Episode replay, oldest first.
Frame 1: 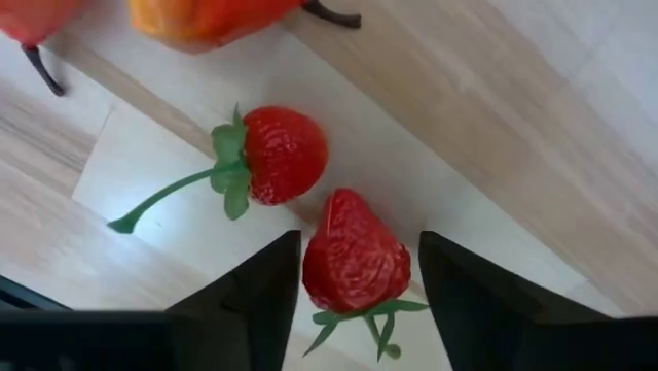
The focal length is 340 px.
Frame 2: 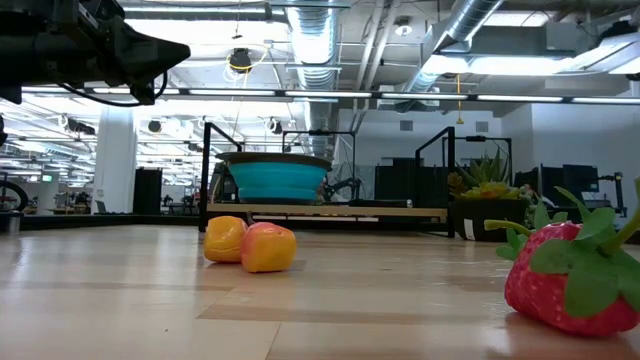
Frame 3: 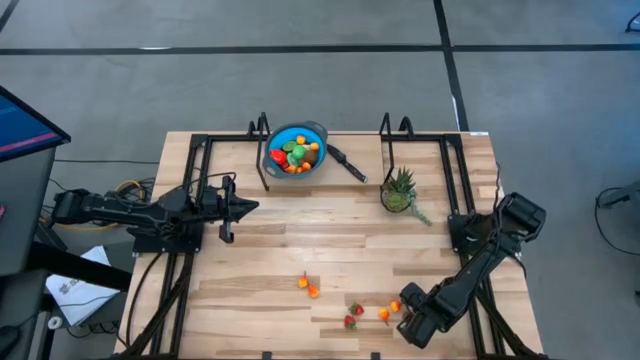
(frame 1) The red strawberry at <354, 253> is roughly 1.1 inches across.
